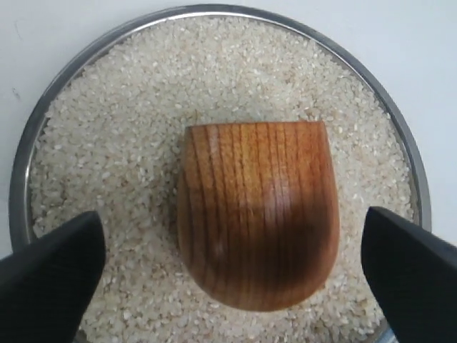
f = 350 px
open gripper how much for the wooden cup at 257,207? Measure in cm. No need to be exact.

7 centimetres

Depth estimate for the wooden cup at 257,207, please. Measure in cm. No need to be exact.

13 centimetres

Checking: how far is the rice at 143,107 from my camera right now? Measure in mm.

195 millimetres

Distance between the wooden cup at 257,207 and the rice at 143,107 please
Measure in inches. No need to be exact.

4 inches

